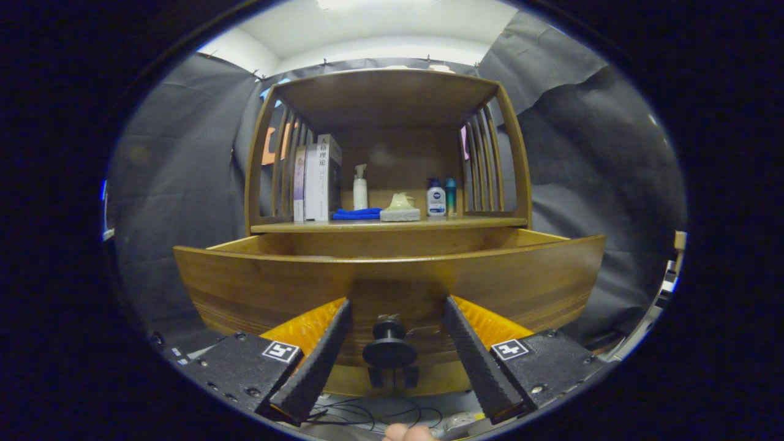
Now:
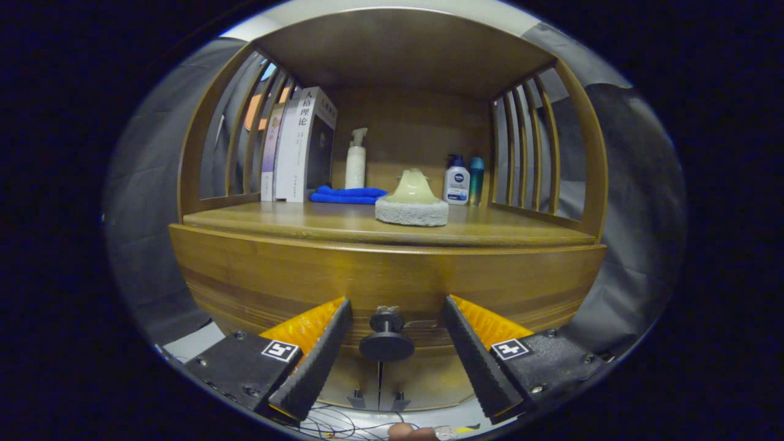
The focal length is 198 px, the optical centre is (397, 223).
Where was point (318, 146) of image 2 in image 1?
[333, 180]
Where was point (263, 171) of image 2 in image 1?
[295, 199]
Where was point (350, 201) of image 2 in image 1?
[361, 218]
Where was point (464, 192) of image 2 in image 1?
[442, 206]
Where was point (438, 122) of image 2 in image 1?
[418, 153]
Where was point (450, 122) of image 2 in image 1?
[427, 152]
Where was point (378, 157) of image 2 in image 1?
[376, 185]
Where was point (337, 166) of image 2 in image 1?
[345, 194]
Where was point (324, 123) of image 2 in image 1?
[335, 162]
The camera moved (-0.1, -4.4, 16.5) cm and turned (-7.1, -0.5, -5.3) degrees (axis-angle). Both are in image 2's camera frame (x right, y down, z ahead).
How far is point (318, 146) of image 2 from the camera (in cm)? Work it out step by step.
Match in image 1: (333, 180)
Lens distortion: too large to triangulate
Estimated depth ≈ 35.8 cm
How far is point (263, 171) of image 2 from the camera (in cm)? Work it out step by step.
Match in image 1: (295, 199)
Lens distortion: too large to triangulate
Estimated depth ≈ 31.3 cm
